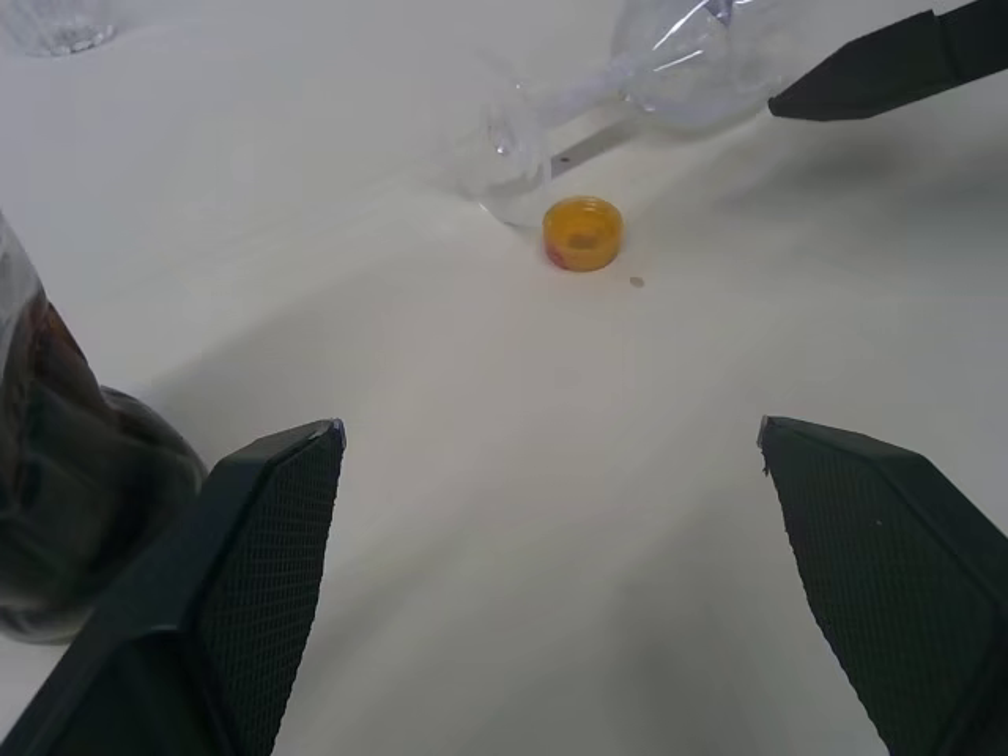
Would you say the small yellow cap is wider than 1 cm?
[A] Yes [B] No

A

